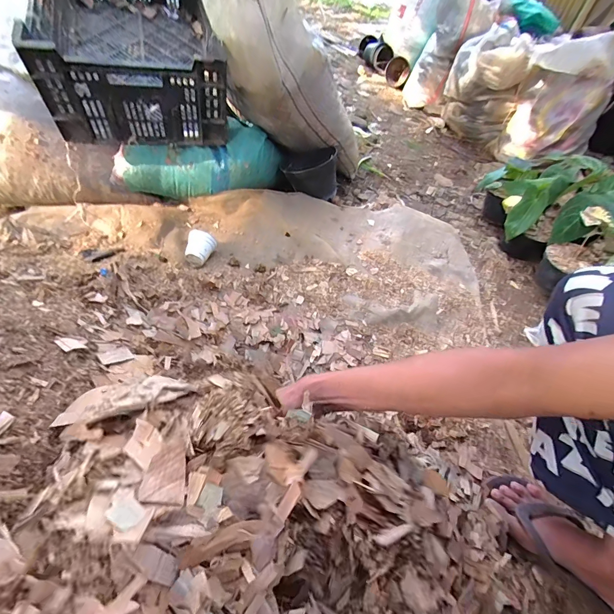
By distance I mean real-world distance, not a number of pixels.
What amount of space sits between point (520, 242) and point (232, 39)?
35.82 inches

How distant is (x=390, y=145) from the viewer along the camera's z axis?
1382mm

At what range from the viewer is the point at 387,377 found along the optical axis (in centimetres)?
42.9

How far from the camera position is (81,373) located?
0.441 meters

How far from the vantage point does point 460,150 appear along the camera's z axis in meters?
1.430

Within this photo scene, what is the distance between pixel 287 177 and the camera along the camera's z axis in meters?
1.027

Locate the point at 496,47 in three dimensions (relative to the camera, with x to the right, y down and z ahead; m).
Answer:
(0.682, -0.933, 1.204)

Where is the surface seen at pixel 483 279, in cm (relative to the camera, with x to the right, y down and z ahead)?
(49.7, -7.8, 94.4)

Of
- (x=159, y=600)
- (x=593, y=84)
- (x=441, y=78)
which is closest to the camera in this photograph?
(x=159, y=600)

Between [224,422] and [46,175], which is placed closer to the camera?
[224,422]

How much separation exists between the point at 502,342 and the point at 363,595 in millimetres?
666

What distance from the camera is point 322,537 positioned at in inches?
14.67

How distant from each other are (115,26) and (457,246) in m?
1.223

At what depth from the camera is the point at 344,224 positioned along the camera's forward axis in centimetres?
104.6

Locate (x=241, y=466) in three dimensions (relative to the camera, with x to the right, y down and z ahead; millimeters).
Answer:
(-61, 149, 311)

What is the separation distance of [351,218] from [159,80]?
60.7 cm

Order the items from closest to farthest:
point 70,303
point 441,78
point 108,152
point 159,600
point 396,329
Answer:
1. point 159,600
2. point 70,303
3. point 396,329
4. point 108,152
5. point 441,78

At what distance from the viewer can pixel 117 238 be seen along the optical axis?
3.101 ft

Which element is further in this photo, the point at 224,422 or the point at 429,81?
the point at 429,81

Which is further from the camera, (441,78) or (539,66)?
(441,78)

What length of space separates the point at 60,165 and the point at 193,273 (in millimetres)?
478

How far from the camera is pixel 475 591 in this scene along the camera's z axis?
44.8 centimetres

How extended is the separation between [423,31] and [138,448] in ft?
7.358
